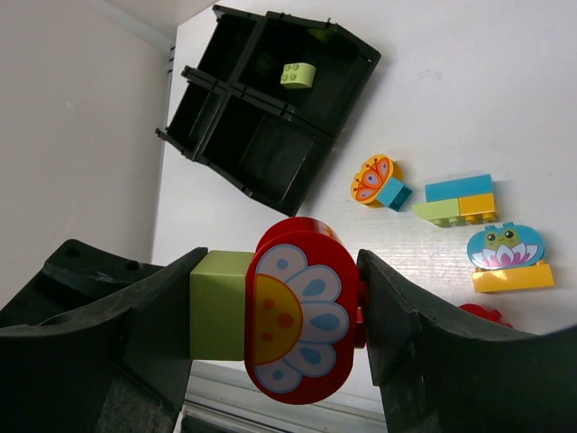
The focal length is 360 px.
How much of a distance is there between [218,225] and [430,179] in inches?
13.90

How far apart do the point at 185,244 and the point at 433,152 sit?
1.481ft

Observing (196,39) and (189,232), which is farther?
(196,39)

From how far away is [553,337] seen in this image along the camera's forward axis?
1.60 inches

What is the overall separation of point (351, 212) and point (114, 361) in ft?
1.33

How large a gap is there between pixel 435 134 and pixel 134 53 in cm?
68.9

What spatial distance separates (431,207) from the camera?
0.37 meters

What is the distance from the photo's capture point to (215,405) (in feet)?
1.81

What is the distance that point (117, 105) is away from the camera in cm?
73.3

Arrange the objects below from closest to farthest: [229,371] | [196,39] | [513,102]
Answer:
[513,102]
[229,371]
[196,39]

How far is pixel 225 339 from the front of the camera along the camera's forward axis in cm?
12.1

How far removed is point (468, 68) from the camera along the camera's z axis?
40.4cm

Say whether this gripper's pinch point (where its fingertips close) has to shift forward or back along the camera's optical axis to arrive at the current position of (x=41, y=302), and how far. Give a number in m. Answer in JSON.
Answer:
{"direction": "forward", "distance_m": 0.023}

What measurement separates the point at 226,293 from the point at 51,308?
113 mm

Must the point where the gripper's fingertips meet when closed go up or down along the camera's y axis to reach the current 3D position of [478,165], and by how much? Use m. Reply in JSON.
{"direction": "up", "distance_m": 0.072}

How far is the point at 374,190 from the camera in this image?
0.41 metres

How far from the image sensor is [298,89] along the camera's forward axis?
1.802 ft

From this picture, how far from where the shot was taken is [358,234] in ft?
1.48

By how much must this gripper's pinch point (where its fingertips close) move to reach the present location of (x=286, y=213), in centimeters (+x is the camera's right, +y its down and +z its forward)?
(-0.8, -2.0, 32.7)

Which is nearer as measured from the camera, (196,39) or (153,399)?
(153,399)

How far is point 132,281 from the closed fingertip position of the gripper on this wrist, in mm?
88

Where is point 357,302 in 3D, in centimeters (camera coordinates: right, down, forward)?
(2.1, 3.0, 12.0)

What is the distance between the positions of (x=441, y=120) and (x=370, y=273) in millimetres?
347

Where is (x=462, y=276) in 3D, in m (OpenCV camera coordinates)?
(0.176, 0.066, 0.372)

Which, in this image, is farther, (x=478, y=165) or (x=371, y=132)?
(x=371, y=132)

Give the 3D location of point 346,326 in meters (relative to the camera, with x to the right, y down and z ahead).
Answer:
(0.017, 0.038, 0.120)

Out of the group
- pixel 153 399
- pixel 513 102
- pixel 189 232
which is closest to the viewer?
pixel 153 399
